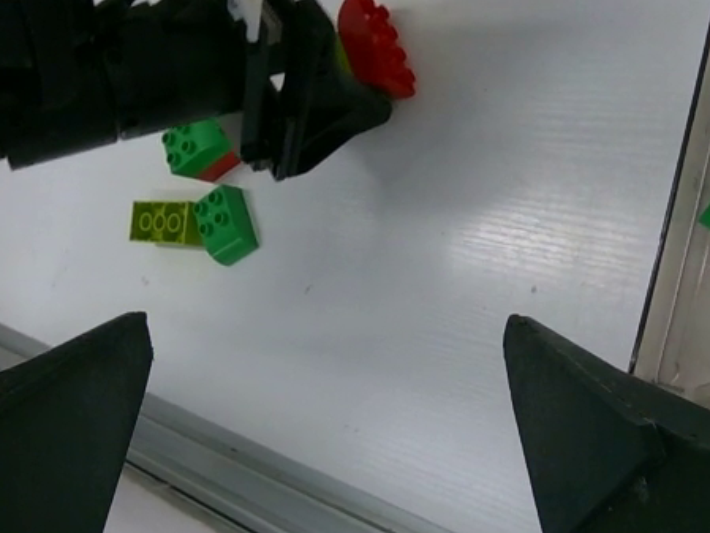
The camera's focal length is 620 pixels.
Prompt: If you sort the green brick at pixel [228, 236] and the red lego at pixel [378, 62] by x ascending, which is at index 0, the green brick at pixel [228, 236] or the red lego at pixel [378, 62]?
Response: the green brick

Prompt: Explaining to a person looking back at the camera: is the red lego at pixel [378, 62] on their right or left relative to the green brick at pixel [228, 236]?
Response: left

